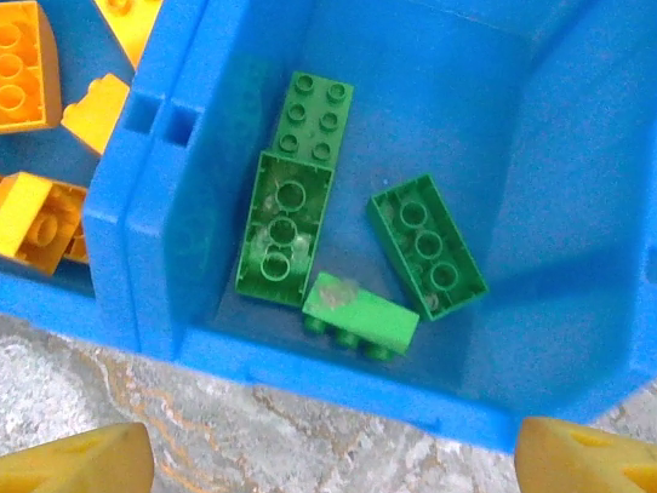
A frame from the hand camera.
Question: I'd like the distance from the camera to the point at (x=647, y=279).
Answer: 13.5 centimeters

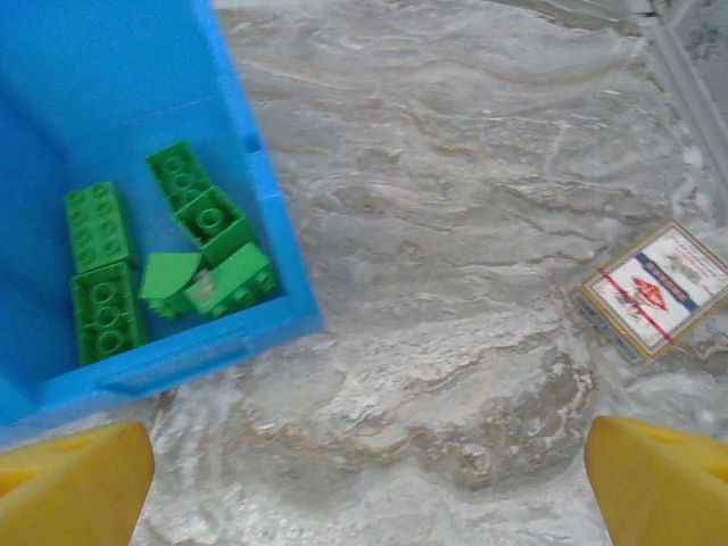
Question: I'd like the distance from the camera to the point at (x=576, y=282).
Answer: 29.2 centimeters

